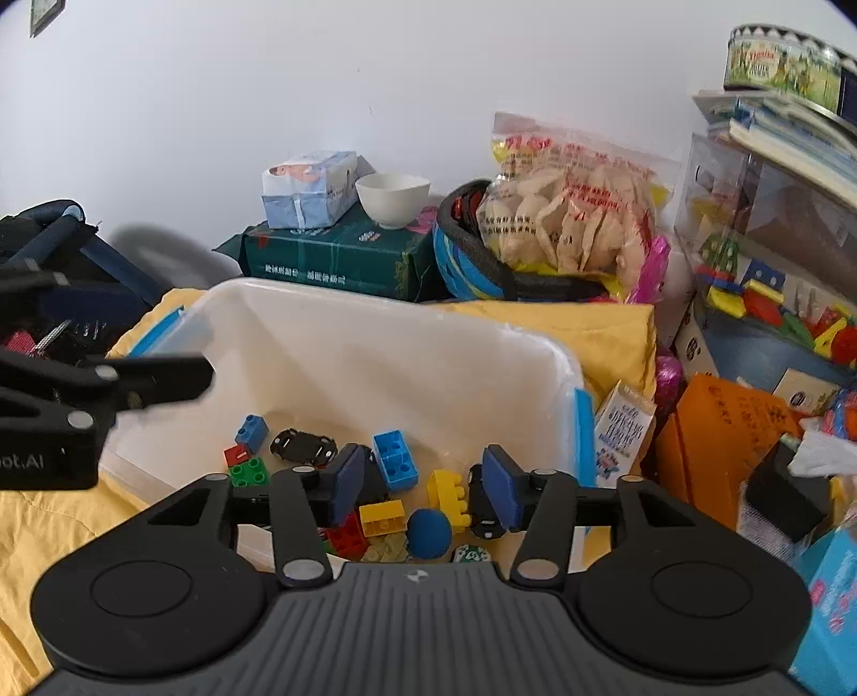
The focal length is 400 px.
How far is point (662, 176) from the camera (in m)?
0.458
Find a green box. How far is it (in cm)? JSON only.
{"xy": [332, 263], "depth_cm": 49.3}
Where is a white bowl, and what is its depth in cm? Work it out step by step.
Position in the image: (392, 197)
Endpoints: (359, 199), (427, 204)
Size in pixels = sqrt((427 - 359)^2 + (204 - 199)^2) = 68 px
Real size ≈ 8.9 cm
Depth = focal length * real size / size in pixels = 400 * 8.9 / 68 = 52.4 cm
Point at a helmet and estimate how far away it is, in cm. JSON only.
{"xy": [472, 267], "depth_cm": 44.0}
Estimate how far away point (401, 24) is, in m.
0.431
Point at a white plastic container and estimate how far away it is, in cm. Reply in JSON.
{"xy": [374, 310], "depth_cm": 26.6}
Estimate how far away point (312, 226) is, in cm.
51.1
